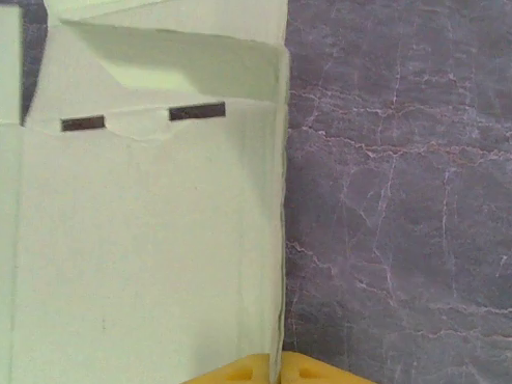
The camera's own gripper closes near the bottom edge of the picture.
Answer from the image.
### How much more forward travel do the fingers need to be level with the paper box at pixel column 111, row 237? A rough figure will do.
~0.06 meters.

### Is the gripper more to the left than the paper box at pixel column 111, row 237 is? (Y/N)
N.

